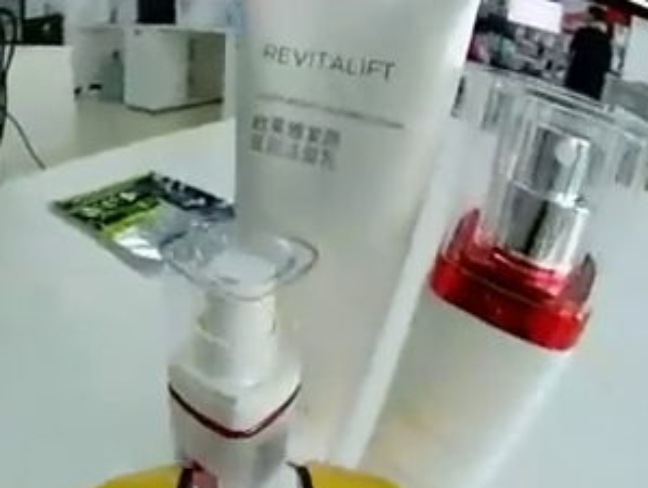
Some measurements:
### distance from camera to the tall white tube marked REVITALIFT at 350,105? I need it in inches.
3.8 inches.

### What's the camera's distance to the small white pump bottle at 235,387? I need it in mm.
98 millimetres.

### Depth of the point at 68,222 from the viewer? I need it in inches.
13.2 inches.

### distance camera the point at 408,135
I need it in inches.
3.8 inches.

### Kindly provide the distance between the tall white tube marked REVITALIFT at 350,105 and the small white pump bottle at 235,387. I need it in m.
0.068 metres.

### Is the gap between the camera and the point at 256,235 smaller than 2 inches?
No.

